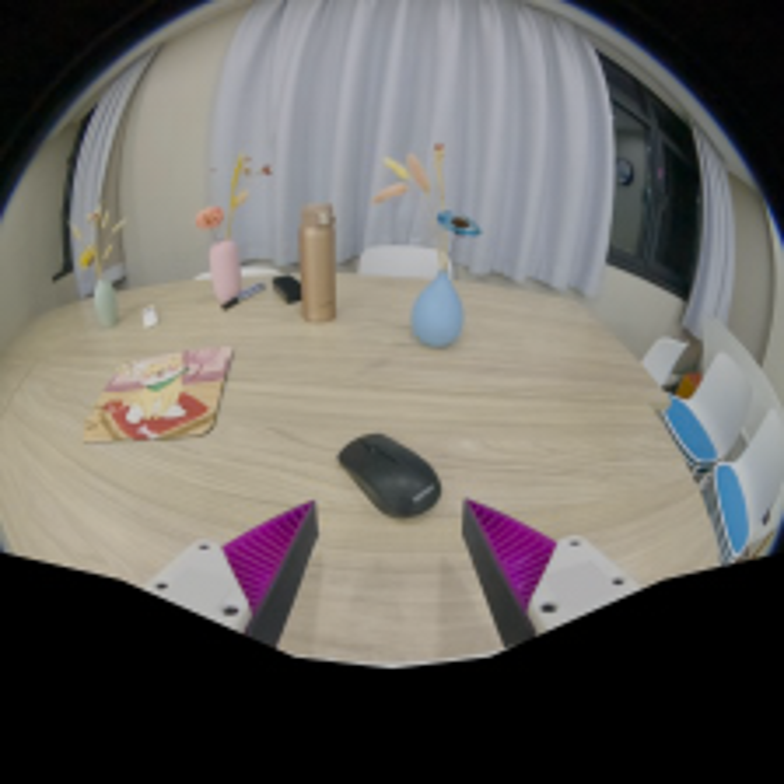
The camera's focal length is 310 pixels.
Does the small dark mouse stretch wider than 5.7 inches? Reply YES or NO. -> NO
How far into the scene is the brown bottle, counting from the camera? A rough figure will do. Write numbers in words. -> Seventeen inches
